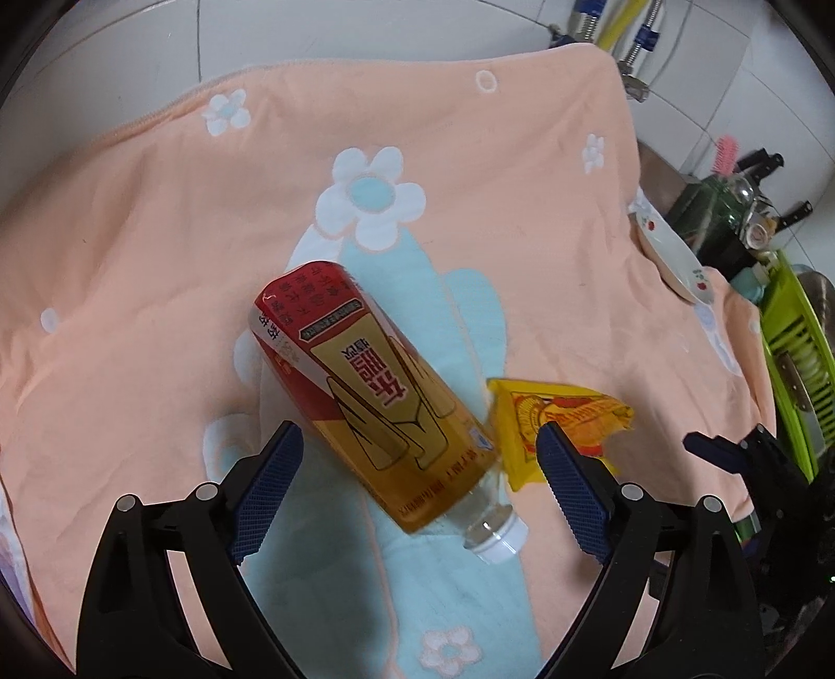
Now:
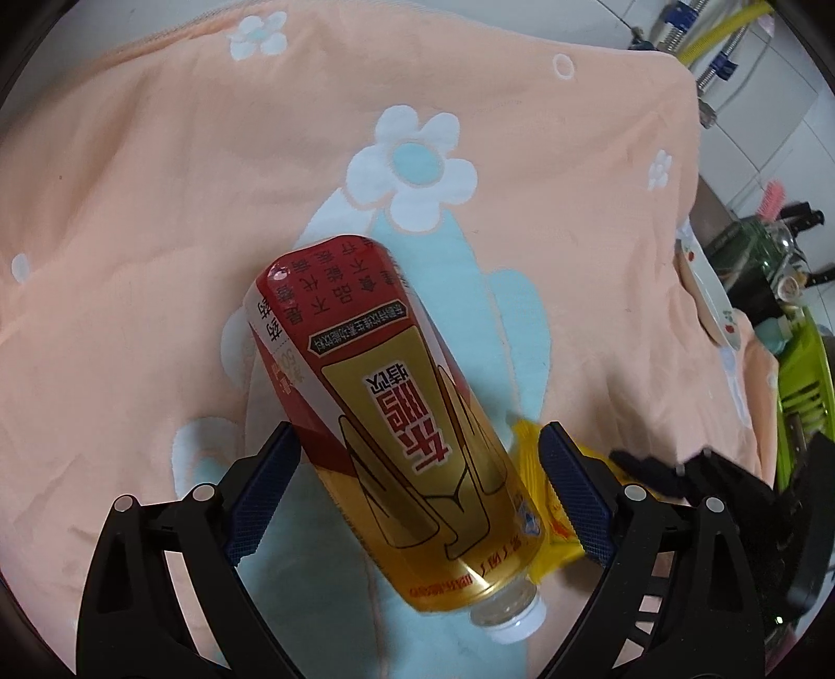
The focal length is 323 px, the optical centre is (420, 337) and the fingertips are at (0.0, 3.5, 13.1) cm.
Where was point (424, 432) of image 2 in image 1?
[386, 379]
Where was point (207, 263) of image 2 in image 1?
[215, 296]
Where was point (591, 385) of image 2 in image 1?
[549, 352]
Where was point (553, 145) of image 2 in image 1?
[488, 154]
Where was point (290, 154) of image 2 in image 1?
[269, 203]
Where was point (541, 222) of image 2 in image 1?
[488, 222]
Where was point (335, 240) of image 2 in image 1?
[306, 265]
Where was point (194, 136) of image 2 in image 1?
[191, 197]
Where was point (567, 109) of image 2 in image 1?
[494, 119]
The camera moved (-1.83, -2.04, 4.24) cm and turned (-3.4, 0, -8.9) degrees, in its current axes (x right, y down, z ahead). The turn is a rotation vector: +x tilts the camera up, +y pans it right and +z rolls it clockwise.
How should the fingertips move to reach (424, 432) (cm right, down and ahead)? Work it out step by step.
Match in image 1: (386, 379)
Lens distortion: small
Without the rotation = (386, 379) rotated by (3.4, 0, 8.9) degrees = (382, 354)
Parallax in y = 354 - 432 = -78 px
Pixels from centre = 354 - 337 = 17 px
Depth = (focal length · move down - pixels from centre · move ahead) / parallax = (323 · (-2.04) - 17 · 4.24) / (-78) = (-658.92 - 72.08) / (-78) = -731 / (-78) = 9.4 cm
Right of the camera = (x - centre x) · depth / focal length = (424 - 420) · 9.4 / 323 = 0.1 cm
Down from the camera = (y - centre y) · depth / focal length = (432 - 337) · 9.4 / 323 = 2.8 cm
From the fingertips = (right, down, depth) - fingertips = (0.1, 2.8, 9.4) - (0.0, 3.5, 13.1) = (0.1, -0.7, -3.7) cm
Between the fingers? maybe
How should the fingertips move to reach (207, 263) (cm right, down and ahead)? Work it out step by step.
Match in image 1: (215, 296)
Lens distortion: significant, but it mostly cancels in the depth
Without the rotation = (215, 296) rotated by (3.4, 0, 8.9) degrees = (223, 245)
Parallax in y = 245 - 263 = -18 px
Pixels from centre = 245 - 337 = -92 px
Depth = (focal length · move down - pixels from centre · move ahead) / parallax = (323 · (-2.04) - (-92) · 4.24) / (-18) = (-658.92 - (-390.08)) / (-18) = -268.84 / (-18) = 14.9 cm
Right of the camera ≈ -11.9 cm
Down from the camera ≈ -4.1 cm
From the fingertips = (right, down, depth) - fingertips = (-11.9, -4.1, 14.9) - (0.0, 3.5, 13.1) = (-11.9, -7.6, 1.8) cm
Between the fingers? no
